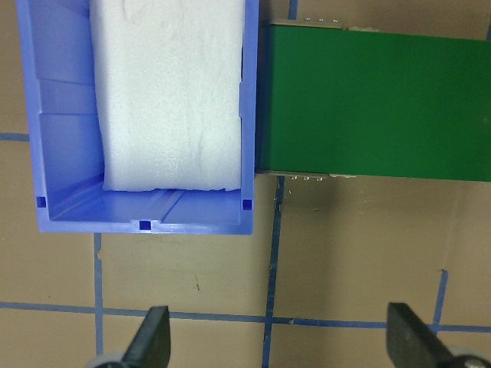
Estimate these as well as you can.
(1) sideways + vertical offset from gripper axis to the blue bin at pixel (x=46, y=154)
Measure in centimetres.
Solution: Left: 19.8 centimetres, up: 6.7 centimetres
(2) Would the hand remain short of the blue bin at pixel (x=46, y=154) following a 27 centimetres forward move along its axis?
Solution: No
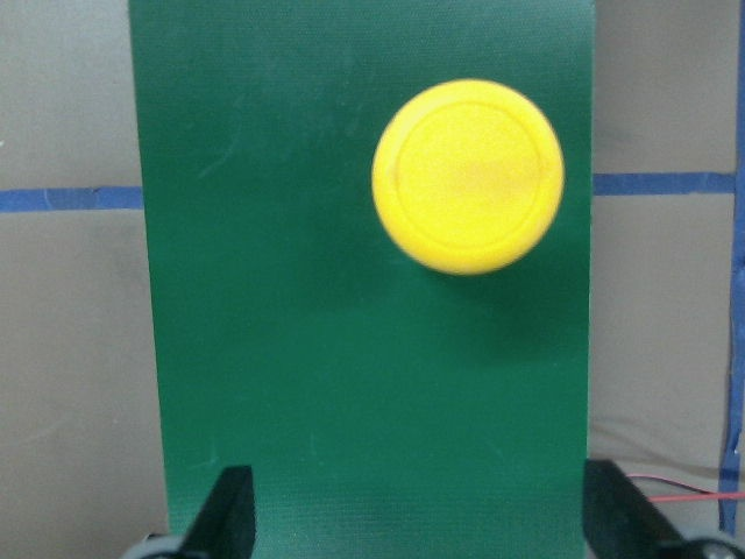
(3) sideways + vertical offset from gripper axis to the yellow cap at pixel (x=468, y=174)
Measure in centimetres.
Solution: Right: 1.2 centimetres, up: 8.7 centimetres
